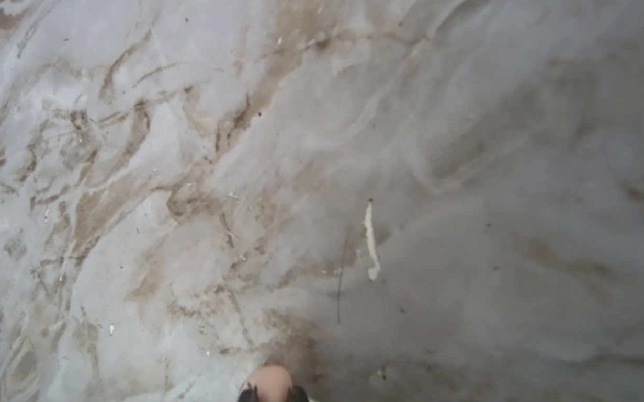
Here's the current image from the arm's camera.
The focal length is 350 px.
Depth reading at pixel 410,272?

approximately 3.6 inches

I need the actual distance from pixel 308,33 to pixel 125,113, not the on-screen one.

approximately 2.9 inches

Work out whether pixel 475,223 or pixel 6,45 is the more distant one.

pixel 6,45

